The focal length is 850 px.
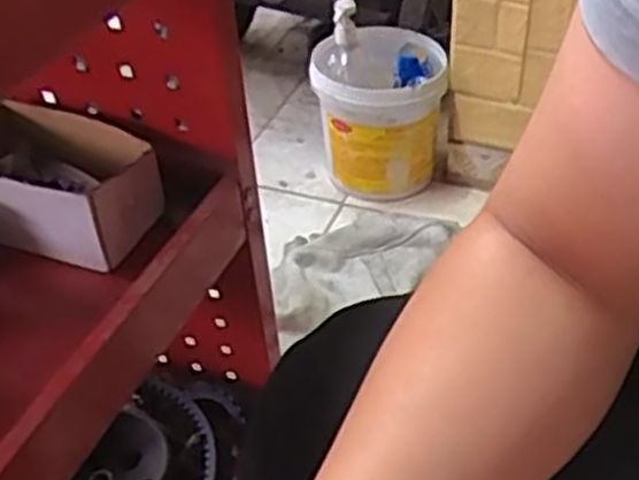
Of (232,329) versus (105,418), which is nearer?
(105,418)

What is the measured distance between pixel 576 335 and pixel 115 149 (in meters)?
0.453

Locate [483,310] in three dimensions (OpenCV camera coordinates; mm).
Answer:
(63, 27, 325)

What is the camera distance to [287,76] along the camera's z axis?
5.196 feet

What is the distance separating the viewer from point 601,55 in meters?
0.285

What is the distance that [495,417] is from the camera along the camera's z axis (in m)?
0.313

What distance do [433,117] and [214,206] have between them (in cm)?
67.6

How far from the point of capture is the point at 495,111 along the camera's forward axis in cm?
124.7

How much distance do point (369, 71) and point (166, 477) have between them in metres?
0.690

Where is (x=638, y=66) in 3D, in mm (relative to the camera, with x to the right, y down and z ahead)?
(103, -57, 271)

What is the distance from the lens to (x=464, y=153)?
4.312 ft

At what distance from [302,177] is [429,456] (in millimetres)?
1074

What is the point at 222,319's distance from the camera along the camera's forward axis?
82.3cm

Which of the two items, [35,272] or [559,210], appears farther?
[35,272]

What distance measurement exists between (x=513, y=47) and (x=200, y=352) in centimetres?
61.2

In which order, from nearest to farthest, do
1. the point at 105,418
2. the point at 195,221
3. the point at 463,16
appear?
the point at 105,418 → the point at 195,221 → the point at 463,16

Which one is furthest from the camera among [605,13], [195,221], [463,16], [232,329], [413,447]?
[463,16]

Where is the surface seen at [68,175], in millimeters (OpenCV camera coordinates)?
(-179, -44, 670)

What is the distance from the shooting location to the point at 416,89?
1.196 meters

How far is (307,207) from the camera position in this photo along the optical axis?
1.328m

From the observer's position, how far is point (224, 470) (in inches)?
30.96

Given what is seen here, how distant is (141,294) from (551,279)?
1.085 feet

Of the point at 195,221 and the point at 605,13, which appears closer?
the point at 605,13
